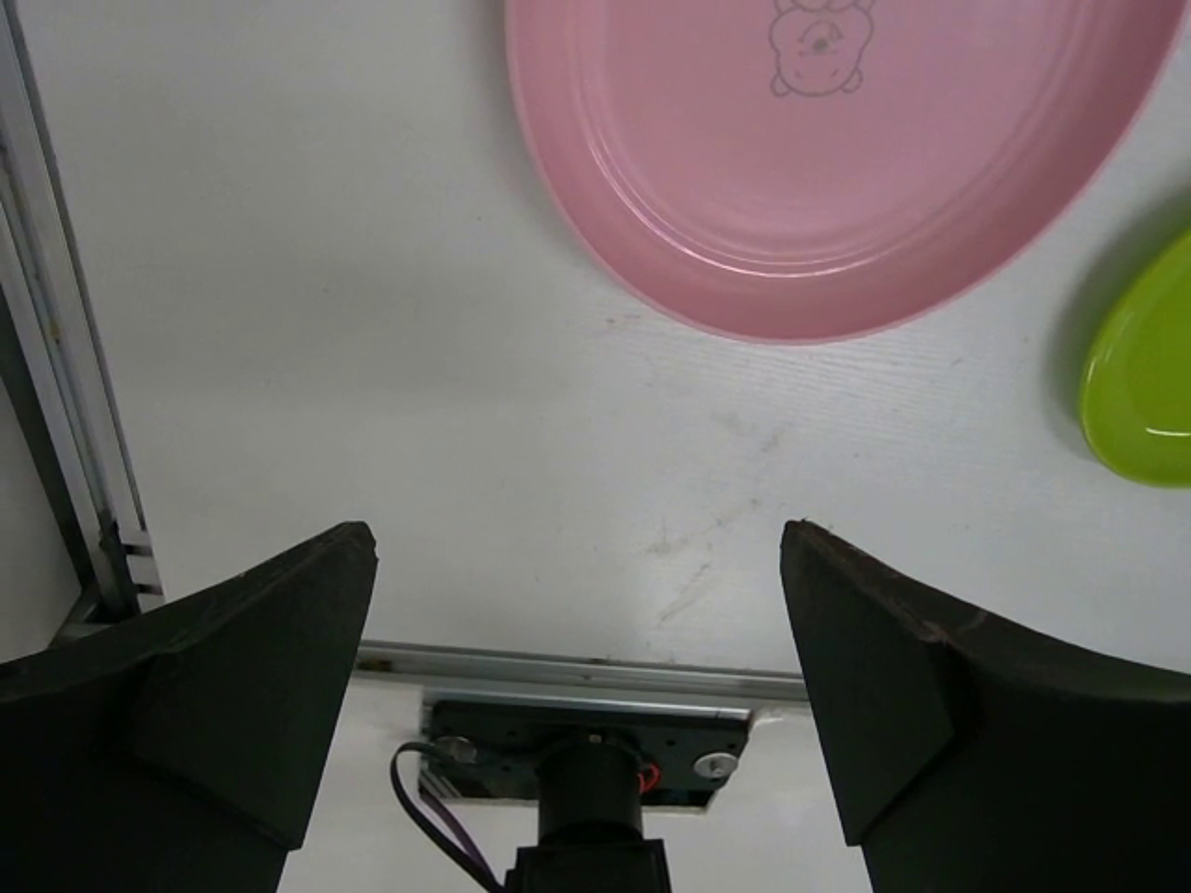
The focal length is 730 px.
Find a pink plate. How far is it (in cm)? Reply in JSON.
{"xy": [788, 168], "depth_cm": 25.5}
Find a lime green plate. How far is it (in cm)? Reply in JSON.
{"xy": [1136, 400], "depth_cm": 31.5}
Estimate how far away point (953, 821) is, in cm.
7.6
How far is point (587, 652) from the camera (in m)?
0.41
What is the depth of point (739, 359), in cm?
30.2
